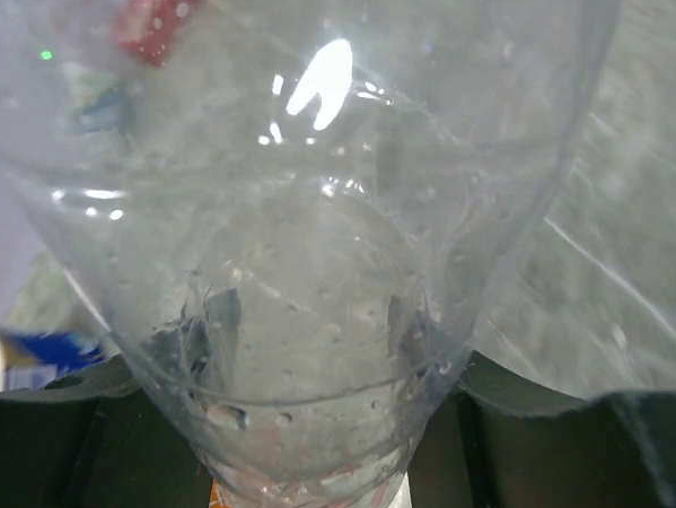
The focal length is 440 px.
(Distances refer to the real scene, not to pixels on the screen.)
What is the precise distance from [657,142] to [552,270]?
0.351 feet

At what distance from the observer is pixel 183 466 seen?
92 millimetres

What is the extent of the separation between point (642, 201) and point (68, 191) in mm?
599

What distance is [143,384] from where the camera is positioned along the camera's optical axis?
7.8 cm

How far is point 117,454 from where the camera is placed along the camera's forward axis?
6.4 cm

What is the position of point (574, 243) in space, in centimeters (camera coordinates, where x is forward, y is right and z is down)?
(29.7, 16.0, -0.7)

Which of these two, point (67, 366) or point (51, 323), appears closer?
point (67, 366)

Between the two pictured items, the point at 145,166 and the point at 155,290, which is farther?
the point at 145,166

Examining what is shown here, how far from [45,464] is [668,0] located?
417mm

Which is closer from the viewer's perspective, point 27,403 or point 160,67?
point 27,403

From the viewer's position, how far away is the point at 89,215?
0.52 metres

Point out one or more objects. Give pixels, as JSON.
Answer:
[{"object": "clear plastic bottle", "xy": [314, 263]}]

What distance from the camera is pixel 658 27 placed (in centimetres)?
30.4

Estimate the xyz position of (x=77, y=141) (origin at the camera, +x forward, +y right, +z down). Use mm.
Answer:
(537, -322, -139)

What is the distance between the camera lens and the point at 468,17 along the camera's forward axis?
458 mm

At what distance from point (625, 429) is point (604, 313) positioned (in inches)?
11.34

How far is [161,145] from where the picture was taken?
50.6 centimetres

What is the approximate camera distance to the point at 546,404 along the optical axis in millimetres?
64
